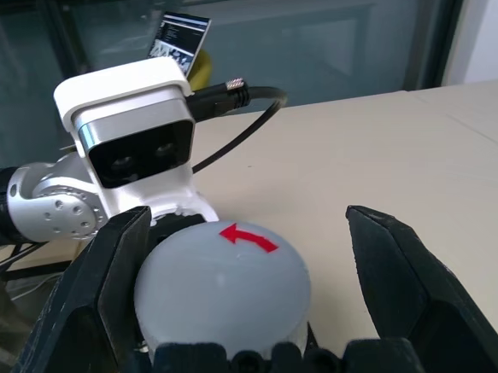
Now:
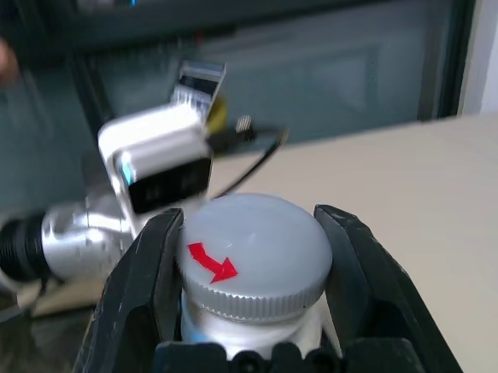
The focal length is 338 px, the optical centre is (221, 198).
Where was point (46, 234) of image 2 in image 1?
[12, 195]
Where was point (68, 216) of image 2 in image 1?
[37, 176]
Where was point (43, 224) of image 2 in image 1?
[9, 183]
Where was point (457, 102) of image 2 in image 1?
[442, 73]
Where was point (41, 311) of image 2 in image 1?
[17, 266]
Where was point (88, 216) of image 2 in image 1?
[58, 177]
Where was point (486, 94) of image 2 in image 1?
[471, 65]
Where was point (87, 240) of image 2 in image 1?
[58, 202]
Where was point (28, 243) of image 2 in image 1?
out of view
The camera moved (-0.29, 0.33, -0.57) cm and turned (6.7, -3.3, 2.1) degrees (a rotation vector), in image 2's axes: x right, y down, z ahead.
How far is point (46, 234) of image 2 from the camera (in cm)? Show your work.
Match in image 1: (12, 195)
Lens distortion: small
With the camera's turn undone = (12, 195) rotated by (-6.7, 3.3, -2.1) degrees = (37, 241)
Disparity in x = 37 - 46 = -9 px, too small to triangulate
Depth ≈ 24.2 cm
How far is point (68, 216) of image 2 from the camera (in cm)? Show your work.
Match in image 1: (37, 176)
Lens distortion: small
With the camera's turn undone = (37, 176) rotated by (-6.7, 3.3, -2.1) degrees = (61, 222)
Disparity in x = 61 - 68 = -7 px, too small to triangulate
Depth ≈ 25.0 cm
